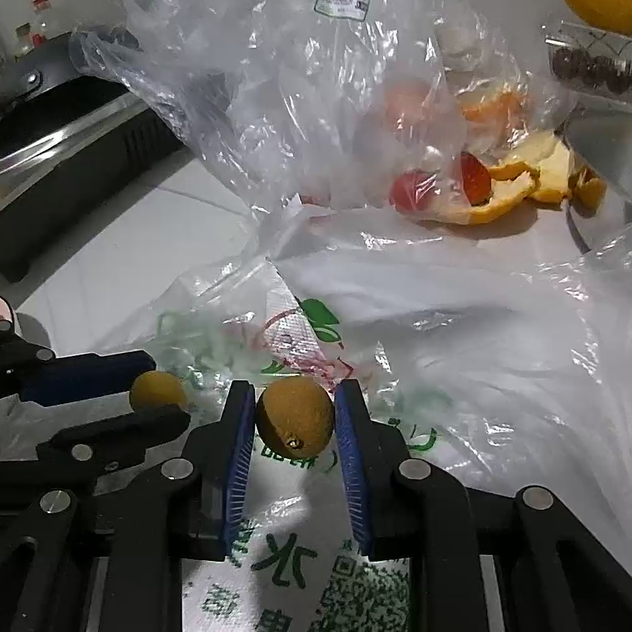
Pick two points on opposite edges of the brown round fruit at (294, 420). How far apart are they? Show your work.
Actual span ≈ 2.5 cm
Edges: (294, 376), (294, 459)
Apparent span = 459 − 376 = 83 px
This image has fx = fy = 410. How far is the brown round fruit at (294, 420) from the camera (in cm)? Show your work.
Depth = focal length × actual span / apparent span = 410 × 2.5 / 83 = 12.3 cm
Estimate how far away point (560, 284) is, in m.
0.096
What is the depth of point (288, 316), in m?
0.182
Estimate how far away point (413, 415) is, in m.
0.157
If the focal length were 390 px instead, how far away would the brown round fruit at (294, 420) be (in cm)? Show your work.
Depth = focal length × actual span / apparent span = 390 × 2.5 / 83 = 11.7 cm
